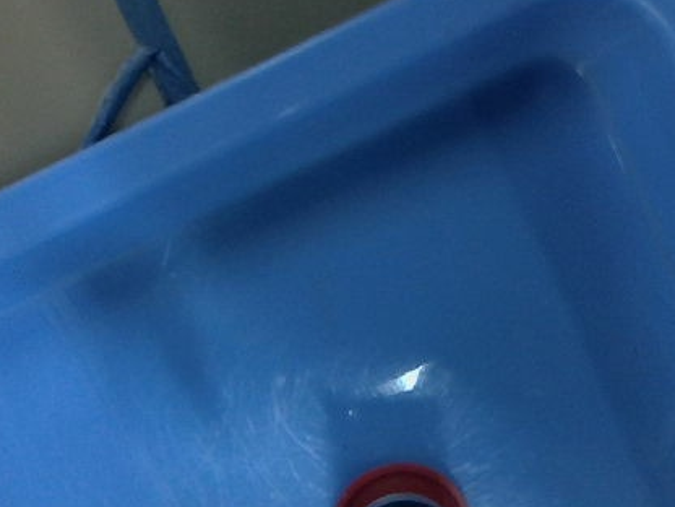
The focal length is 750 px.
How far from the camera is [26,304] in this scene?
0.657 ft

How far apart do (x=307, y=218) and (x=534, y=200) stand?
0.193 ft

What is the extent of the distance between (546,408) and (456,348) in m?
0.030

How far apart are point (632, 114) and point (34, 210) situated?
0.485 ft

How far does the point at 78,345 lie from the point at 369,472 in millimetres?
86

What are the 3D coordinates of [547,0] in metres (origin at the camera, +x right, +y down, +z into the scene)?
(0.049, -0.058, 0.175)

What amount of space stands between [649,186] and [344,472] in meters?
0.111

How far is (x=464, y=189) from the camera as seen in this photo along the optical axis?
19.4 cm

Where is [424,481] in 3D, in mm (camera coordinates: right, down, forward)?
(24, 63, 204)

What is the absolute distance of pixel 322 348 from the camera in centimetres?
20.1

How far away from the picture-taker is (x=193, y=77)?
195 mm

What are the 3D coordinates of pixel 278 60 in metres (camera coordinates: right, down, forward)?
(-0.013, -0.043, 0.172)

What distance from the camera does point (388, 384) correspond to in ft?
0.662

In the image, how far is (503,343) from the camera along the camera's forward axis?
0.653 ft

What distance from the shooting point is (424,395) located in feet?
0.663

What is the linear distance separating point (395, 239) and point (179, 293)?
0.193 ft

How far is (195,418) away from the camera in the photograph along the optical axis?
206 millimetres

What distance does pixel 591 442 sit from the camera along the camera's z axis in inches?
7.96
